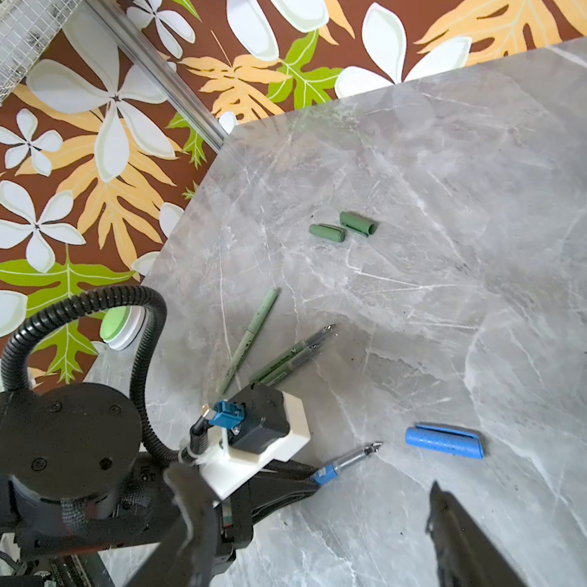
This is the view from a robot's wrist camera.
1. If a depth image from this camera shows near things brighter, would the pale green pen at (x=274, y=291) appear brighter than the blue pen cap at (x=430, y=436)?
no
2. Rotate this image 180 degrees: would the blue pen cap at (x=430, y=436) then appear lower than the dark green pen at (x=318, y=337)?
no
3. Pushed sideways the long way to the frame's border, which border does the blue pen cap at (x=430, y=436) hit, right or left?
left
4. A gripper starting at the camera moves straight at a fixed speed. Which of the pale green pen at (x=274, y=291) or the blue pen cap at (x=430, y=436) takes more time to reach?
the pale green pen
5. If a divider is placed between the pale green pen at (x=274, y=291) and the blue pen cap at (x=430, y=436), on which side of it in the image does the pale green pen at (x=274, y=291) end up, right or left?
left
